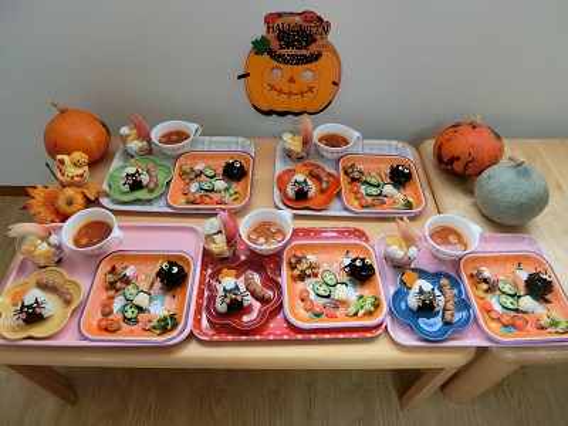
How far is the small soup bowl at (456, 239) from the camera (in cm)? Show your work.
Opposite edges: (424, 233), (481, 233)
Real span ≈ 11.8 cm
Span in pixels = 481 - 424 = 57 px
Focal length ≈ 410 px
Distance from the camera = focal length · real span / span in pixels = 410 · 11.8 / 57 = 84.9 cm
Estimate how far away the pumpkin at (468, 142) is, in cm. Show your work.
Opposite edges: (438, 165), (495, 130)
Real span ≈ 16.1 cm
Span in pixels = √((495 - 438)² + (165 - 130)²) = 67 px
Distance from the camera = focal length · real span / span in pixels = 410 · 16.1 / 67 = 98.5 cm
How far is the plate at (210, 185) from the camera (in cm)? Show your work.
Opposite edges: (169, 183), (252, 183)
Real span ≈ 20.5 cm
Span in pixels = 252 - 169 = 83 px
Distance from the camera = focal length · real span / span in pixels = 410 · 20.5 / 83 = 101.3 cm
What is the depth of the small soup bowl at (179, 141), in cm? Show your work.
Opposite edges: (150, 133), (201, 133)
Real span ≈ 12.9 cm
Span in pixels = 201 - 150 = 51 px
Distance from the camera = focal length · real span / span in pixels = 410 · 12.9 / 51 = 103.7 cm
